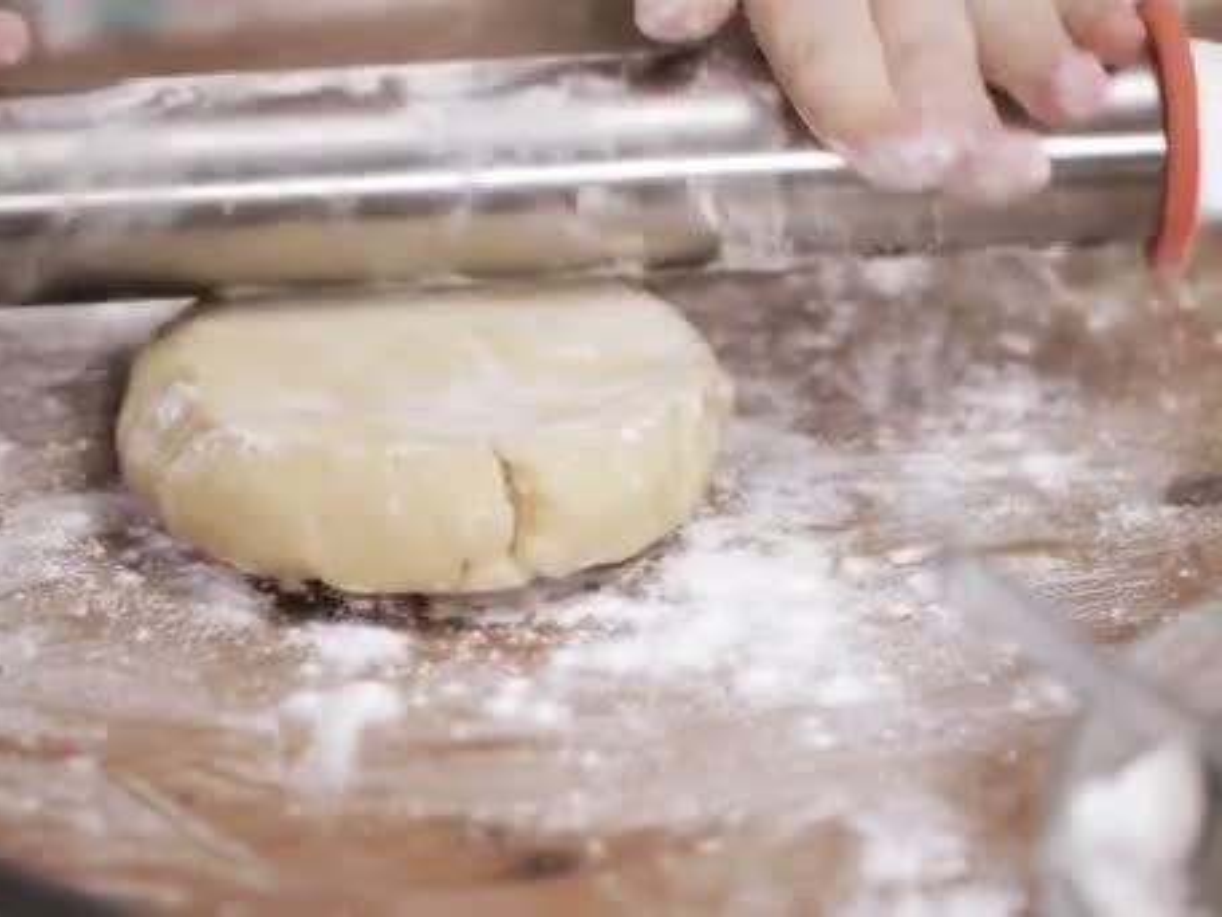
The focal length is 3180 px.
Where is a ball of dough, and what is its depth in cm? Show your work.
Location: (424, 435)
Edge pixels: (119, 446), (724, 419)
Apparent size = sqrt((724 - 119)^2 + (446 - 419)^2) = 606 px
Real size ≈ 13.0 cm
Distance = focal length * real size / apparent size = 3180 * 13.0 / 606 = 68.2 cm
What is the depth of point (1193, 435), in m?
0.748
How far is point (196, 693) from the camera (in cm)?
65.3
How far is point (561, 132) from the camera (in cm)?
70.6
